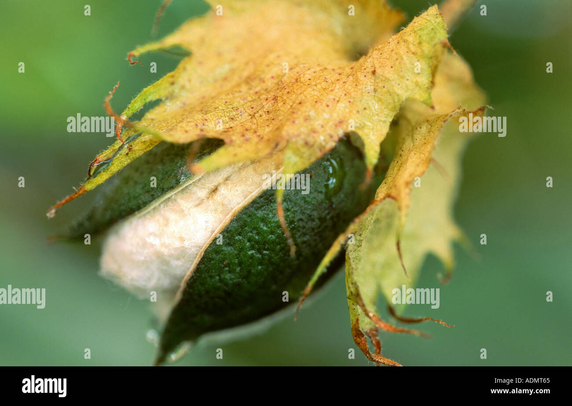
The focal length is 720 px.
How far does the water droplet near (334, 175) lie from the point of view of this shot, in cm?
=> Depth: 9.1 cm.
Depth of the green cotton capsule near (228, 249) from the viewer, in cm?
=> Around 8.8 cm.
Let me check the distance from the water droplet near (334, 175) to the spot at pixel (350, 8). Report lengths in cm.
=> The distance is about 2.6 cm.
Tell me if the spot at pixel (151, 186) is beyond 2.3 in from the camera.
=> Yep
